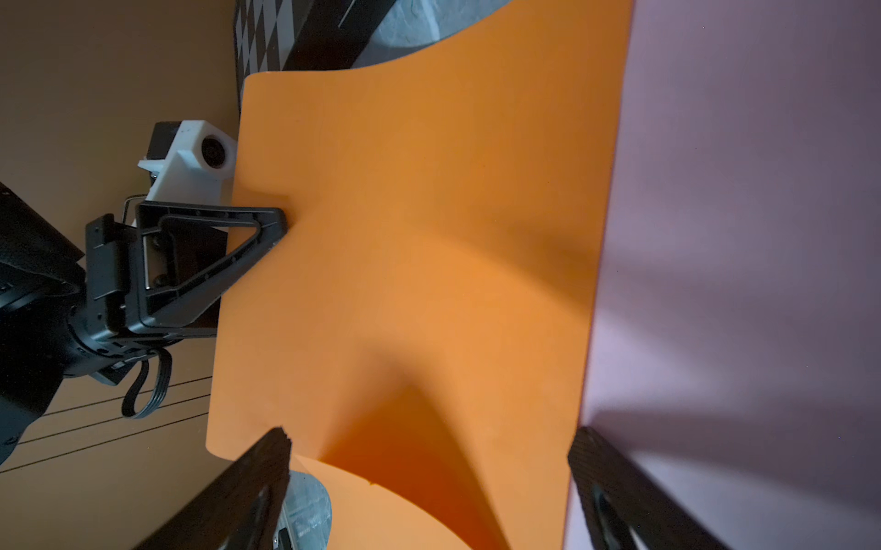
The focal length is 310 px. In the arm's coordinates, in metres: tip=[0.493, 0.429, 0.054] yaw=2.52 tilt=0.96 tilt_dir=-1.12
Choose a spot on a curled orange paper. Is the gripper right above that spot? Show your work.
Curled orange paper: at (430, 237)
Where the gripper would land: (506, 408)
Offset right in the picture ~ -0.039 m
Offset up in the picture ~ 0.062 m
Picture right, in the arm's axes = (cos(yaw), sin(yaw)) = (cos(2.52), sin(2.52)) = (-0.813, 0.582)
Picture up, in the arm's axes = (-sin(yaw), cos(yaw)) = (-0.582, -0.813)
Move = offset right * picture right + offset up * picture up = -0.039 * (-0.813, 0.582) + 0.062 * (-0.582, -0.813) = (-0.004, -0.073) m
Goal = tip + move = (0.493, 0.429) + (-0.004, -0.073) = (0.489, 0.356) m
Distance to move = sqrt((-0.004)**2 + (-0.073)**2) = 0.073 m
Lined up (within 0.02 m)? 0.073 >= 0.02, so no
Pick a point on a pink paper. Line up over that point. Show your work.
Pink paper: at (739, 286)
Where the gripper would land: (506, 408)
Offset right in the picture ~ 0.060 m
Offset up in the picture ~ 0.049 m
Picture right, in the arm's axes = (cos(yaw), sin(yaw)) = (cos(2.52), sin(2.52)) = (-0.813, 0.582)
Picture up, in the arm's axes = (-sin(yaw), cos(yaw)) = (-0.582, -0.813)
Move = offset right * picture right + offset up * picture up = 0.060 * (-0.813, 0.582) + 0.049 * (-0.582, -0.813) = (-0.077, -0.005) m
Goal = tip + move = (0.493, 0.429) + (-0.077, -0.005) = (0.416, 0.424) m
Distance to move = sqrt((-0.077)**2 + (-0.005)**2) = 0.077 m
Lined up before the move (within 0.02 m)? 0.077 >= 0.02, so no
